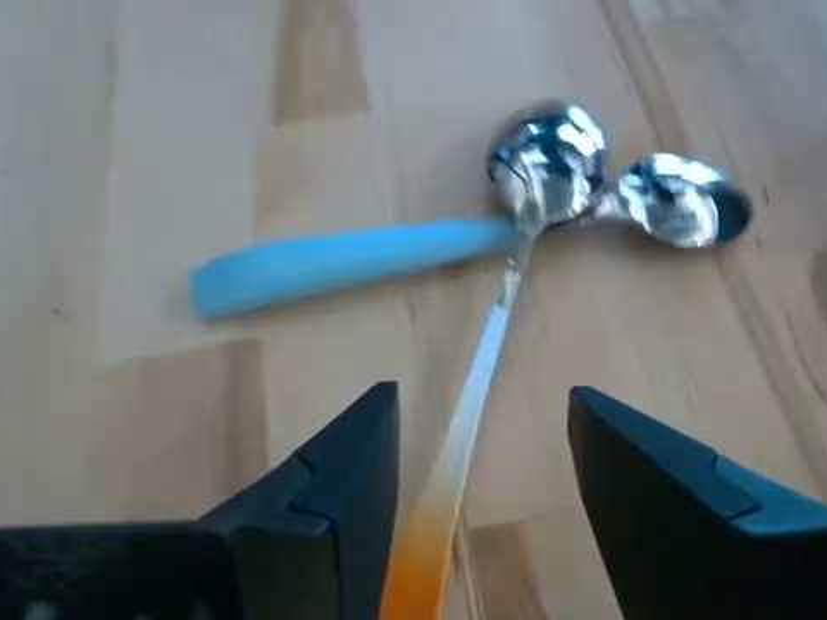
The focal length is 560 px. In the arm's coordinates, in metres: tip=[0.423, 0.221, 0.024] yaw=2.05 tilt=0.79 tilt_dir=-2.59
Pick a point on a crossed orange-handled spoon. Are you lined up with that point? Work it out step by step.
Crossed orange-handled spoon: pixel (478, 372)
Spot straight below the gripper: (497, 436)
Gap right in the image ≈ -0.005 m
Gap up in the image ≈ 0.016 m
Image right, in the arm's axes = (cos(yaw), sin(yaw)) = (cos(2.05), sin(2.05)) = (-0.461, 0.887)
Image up, in the arm's axes = (-sin(yaw), cos(yaw)) = (-0.887, -0.461)
Move = gap right · image right + gap up · image up = -0.005 · (-0.461, 0.887) + 0.016 · (-0.887, -0.461) = (-0.012, -0.012) m
Goal = tip + move = (0.423, 0.221) + (-0.012, -0.012) = (0.411, 0.209) m
Length of the move = √((-0.012)² + (-0.012)²) = 0.017 m
Lined up (within 0.02 m)? 0.017 < 0.02, so yes
